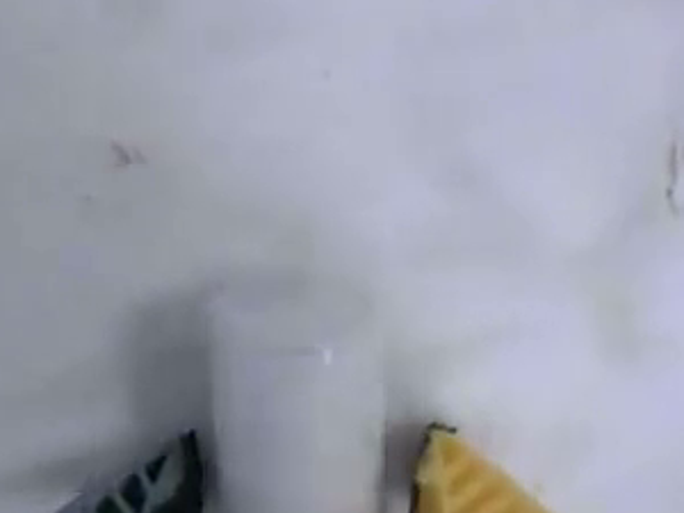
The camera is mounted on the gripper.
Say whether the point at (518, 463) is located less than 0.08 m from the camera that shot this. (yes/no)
No.
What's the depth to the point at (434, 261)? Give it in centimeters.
12.4 cm.
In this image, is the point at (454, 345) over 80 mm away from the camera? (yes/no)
Yes.
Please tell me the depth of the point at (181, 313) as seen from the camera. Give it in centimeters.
12.0 cm.
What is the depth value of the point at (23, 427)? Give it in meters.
0.121 m.
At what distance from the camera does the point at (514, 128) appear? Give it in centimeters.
12.2 cm.
